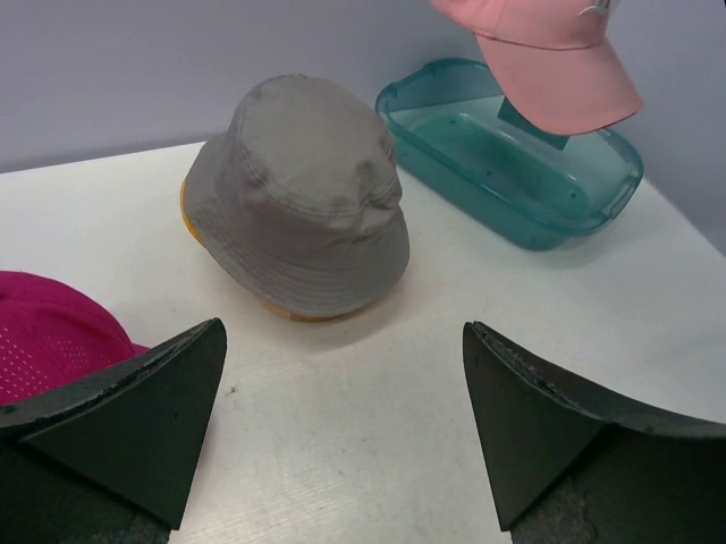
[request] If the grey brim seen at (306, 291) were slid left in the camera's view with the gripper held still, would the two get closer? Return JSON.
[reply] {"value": "no"}
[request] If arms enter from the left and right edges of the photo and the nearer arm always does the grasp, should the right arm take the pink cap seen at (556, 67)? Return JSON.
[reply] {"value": "yes"}
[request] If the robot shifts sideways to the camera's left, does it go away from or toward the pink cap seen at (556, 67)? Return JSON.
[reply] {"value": "away from"}
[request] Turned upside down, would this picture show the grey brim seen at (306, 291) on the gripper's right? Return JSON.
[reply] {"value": "yes"}
